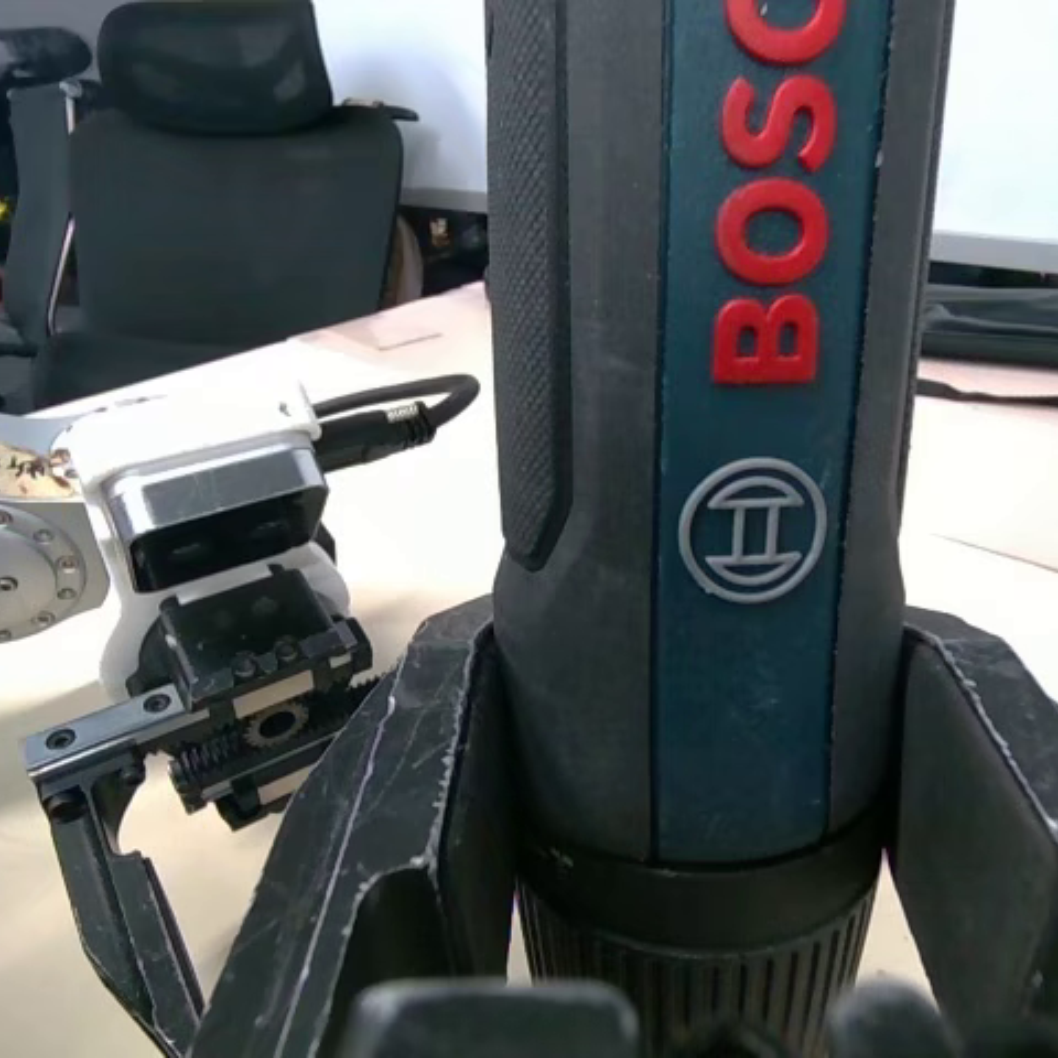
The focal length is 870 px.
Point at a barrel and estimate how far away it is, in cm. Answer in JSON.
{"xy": [715, 375], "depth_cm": 6.3}
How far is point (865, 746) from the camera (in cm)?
7.5
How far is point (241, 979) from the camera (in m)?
0.052
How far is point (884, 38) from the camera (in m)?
0.061
